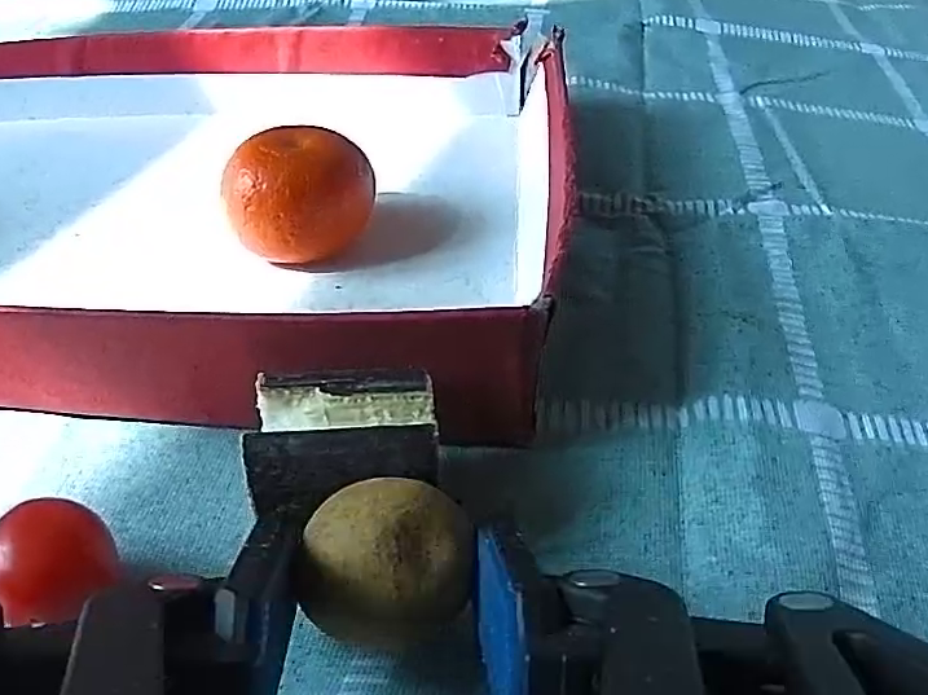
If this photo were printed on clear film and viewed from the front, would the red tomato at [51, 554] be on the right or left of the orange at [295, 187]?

left

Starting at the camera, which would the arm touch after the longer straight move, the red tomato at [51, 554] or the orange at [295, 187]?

the orange

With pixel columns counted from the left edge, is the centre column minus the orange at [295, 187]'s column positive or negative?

positive

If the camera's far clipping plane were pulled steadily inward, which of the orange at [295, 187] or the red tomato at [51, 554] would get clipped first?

the orange

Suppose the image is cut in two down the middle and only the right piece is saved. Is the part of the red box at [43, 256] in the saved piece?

no

